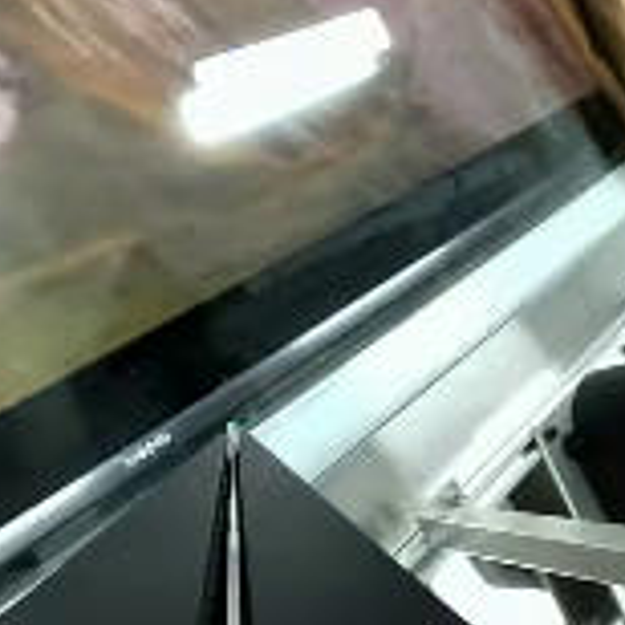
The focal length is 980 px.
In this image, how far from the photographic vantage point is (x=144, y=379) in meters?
0.458

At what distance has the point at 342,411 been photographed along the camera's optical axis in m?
0.519

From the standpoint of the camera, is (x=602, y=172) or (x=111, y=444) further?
(x=602, y=172)

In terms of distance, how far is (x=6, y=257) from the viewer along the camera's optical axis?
0.415 meters

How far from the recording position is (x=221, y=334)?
1.634 feet

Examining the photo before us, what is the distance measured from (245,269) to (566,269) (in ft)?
0.962

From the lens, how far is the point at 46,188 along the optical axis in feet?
1.428

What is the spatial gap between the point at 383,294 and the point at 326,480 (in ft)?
0.458

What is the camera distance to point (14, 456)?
0.402m

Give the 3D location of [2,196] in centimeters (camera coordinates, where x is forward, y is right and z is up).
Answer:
(41.7, -13.5, 5.1)

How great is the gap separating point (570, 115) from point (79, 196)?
0.487 metres

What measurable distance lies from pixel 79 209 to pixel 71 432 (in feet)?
0.343

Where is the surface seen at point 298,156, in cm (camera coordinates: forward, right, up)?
(56.7, -0.8, 9.1)

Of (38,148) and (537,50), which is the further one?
(537,50)

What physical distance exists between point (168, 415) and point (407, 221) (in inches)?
9.35

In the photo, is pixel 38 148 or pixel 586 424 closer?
pixel 38 148

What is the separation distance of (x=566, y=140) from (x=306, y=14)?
0.291 m

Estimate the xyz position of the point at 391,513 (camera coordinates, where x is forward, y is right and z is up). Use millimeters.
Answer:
(522, 42, -107)

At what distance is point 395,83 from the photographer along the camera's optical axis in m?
0.640

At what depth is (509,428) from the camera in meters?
0.601

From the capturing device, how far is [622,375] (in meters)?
0.630
